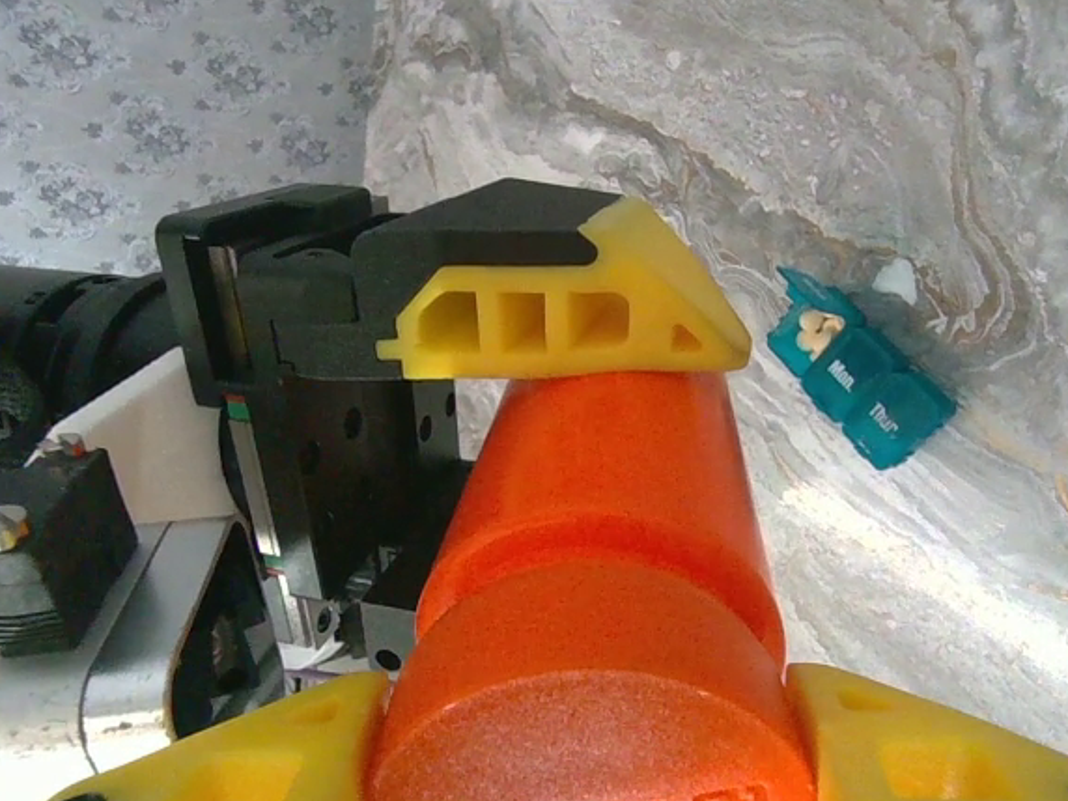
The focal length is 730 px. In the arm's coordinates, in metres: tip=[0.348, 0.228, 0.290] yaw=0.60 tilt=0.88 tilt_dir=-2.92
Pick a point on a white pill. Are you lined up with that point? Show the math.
White pill: pixel (818, 333)
Where the gripper would land if lowered vertically: (583, 710)
Error right in the image ≈ -0.115 m (measured in the arm's xy plane; from this camera angle, the point appears right of the landing spot)
Error up in the image ≈ 0.041 m
Image right, in the arm's axes = (cos(yaw), sin(yaw)) = (cos(0.60), sin(0.60)) = (0.825, 0.565)
Image up, in the arm's axes = (-sin(yaw), cos(yaw)) = (-0.565, 0.825)
Move = error right × image right + error up × image up = -0.115 × (0.825, 0.565) + 0.041 × (-0.565, 0.825) = (-0.118, -0.031) m
Goal = tip + move = (0.348, 0.228) + (-0.118, -0.031) = (0.230, 0.197) m
Distance to move = √((-0.118)² + (-0.031)²) = 0.122 m
Lined up (within 0.02 m)? 0.122 ≥ 0.02, so no
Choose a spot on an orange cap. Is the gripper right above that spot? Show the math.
Orange cap: pixel (592, 770)
Where the gripper would land if lowered vertically: (583, 710)
Error right in the image ≈ 0.016 m
Error up in the image ≈ 0.005 m (measured in the arm's xy plane; from this camera angle, the point appears below the landing spot)
Image right, in the arm's axes = (cos(yaw), sin(yaw)) = (cos(0.60), sin(0.60)) = (0.825, 0.565)
Image up, in the arm's axes = (-sin(yaw), cos(yaw)) = (-0.565, 0.825)
Move = error right × image right + error up × image up = 0.016 × (0.825, 0.565) + 0.005 × (-0.565, 0.825) = (0.010, 0.013) m
Goal = tip + move = (0.348, 0.228) + (0.010, 0.013) = (0.358, 0.241) m
Distance to move = √(0.010² + 0.013²) = 0.016 m
Lined up (within 0.02 m)? 0.016 < 0.02, so yes
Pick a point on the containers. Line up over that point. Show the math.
Containers: pixel (869, 374)
Where the gripper would land if lowered vertically: (583, 710)
Error right in the image ≈ -0.088 m (measured in the arm's xy plane; from this camera angle, the point appears right of the landing spot)
Error up in the image ≈ 0.023 m
Image right, in the arm's axes = (cos(yaw), sin(yaw)) = (cos(0.60), sin(0.60)) = (0.825, 0.565)
Image up, in the arm's axes = (-sin(yaw), cos(yaw)) = (-0.565, 0.825)
Move = error right × image right + error up × image up = -0.088 × (0.825, 0.565) + 0.023 × (-0.565, 0.825) = (-0.086, -0.031) m
Goal = tip + move = (0.348, 0.228) + (-0.086, -0.031) = (0.262, 0.197) m
Distance to move = √((-0.086)² + (-0.031)²) = 0.091 m
Already lined up (within 0.02 m)? 0.091 ≥ 0.02, so no
